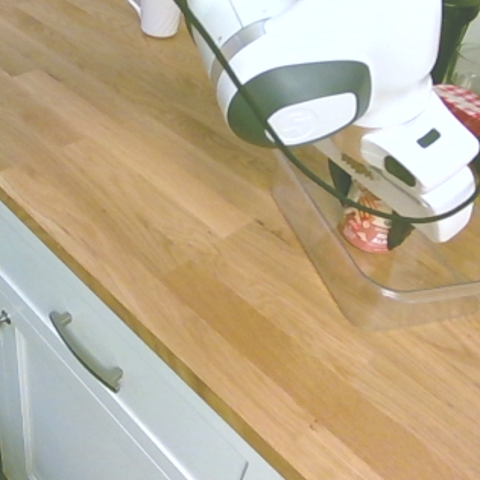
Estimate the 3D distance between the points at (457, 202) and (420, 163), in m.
0.055
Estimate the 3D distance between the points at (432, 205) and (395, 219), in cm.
10.2
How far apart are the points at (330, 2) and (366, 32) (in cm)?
3.3
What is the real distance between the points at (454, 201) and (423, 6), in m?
0.178
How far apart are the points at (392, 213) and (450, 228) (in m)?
0.080
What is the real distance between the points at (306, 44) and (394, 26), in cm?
5.9
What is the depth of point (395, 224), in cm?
60.1
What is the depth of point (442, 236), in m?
0.520
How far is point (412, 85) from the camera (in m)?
0.454
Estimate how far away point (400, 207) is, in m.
0.558
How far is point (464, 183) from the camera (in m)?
0.496
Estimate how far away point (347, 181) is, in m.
0.648
